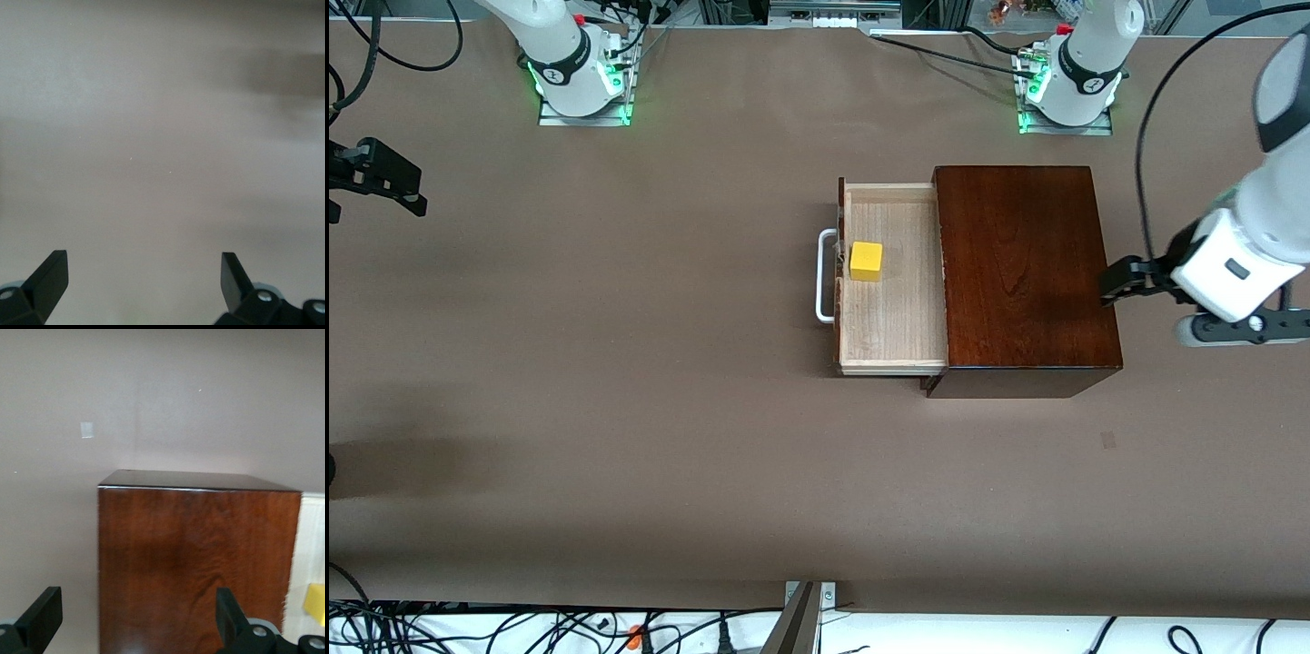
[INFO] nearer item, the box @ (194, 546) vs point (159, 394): the box @ (194, 546)
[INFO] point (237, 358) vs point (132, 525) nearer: point (132, 525)
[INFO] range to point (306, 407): 52 centimetres
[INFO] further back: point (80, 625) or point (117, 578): point (80, 625)
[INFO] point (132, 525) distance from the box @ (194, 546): 8 centimetres
